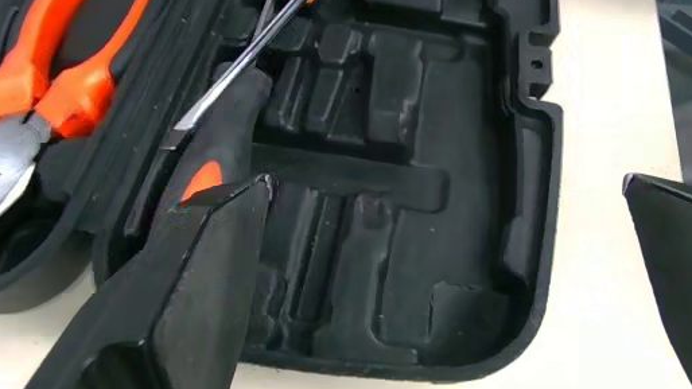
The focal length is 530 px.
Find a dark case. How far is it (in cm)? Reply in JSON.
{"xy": [408, 140], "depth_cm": 19.7}
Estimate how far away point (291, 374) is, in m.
0.168
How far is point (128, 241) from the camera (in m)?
0.162
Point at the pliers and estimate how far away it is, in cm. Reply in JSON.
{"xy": [27, 109], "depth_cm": 18.3}
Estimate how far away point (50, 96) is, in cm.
18.3
